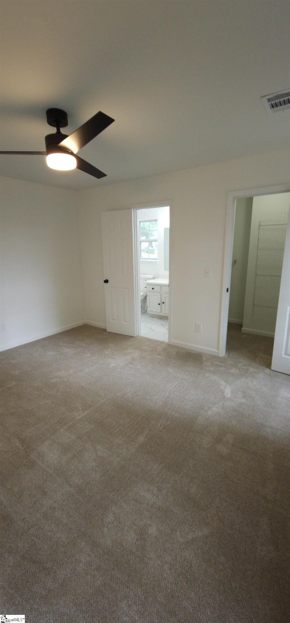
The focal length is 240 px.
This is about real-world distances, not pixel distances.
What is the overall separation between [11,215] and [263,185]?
337 centimetres

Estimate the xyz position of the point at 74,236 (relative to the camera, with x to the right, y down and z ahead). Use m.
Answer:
(-1.31, -1.39, 4.57)

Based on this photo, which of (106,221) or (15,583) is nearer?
(15,583)

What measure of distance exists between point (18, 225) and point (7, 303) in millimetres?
1171

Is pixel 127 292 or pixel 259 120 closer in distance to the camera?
pixel 259 120

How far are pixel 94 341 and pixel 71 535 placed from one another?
2.85m

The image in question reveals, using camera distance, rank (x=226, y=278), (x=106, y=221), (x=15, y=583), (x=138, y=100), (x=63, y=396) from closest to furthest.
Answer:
(x=15, y=583) → (x=138, y=100) → (x=63, y=396) → (x=226, y=278) → (x=106, y=221)

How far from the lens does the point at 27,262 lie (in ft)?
12.7

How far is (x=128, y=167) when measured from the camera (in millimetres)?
3049

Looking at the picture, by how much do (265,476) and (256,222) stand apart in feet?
11.7

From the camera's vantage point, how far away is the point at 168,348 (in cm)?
371

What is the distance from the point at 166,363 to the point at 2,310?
8.32 feet

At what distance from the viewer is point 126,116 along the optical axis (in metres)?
1.86

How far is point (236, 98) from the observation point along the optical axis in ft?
5.43

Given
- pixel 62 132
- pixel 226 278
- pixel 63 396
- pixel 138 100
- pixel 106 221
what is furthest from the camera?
pixel 106 221

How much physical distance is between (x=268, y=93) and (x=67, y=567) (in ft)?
9.69

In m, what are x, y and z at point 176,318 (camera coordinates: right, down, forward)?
(0.48, 0.10, 3.71)

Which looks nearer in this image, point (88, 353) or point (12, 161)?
point (12, 161)

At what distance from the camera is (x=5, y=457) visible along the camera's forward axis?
1842 mm

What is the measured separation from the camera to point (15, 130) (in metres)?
2.05

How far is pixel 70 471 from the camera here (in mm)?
1720

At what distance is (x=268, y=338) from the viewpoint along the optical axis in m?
4.05

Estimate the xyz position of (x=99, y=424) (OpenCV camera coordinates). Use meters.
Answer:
(-0.40, 1.00, 2.15)
